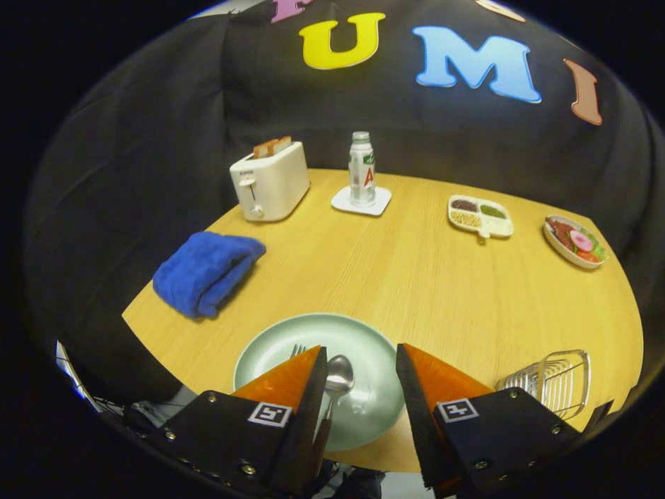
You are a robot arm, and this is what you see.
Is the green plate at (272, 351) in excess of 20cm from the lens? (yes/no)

Yes.

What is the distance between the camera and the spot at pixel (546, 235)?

40.9cm from the camera.

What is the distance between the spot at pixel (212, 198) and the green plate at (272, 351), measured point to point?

They're about 101.8cm apart.

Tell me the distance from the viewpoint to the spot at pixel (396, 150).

I'd say 73.0cm.

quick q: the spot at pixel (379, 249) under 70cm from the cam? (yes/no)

Yes.

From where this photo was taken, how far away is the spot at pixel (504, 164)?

I'd say 57.8cm.

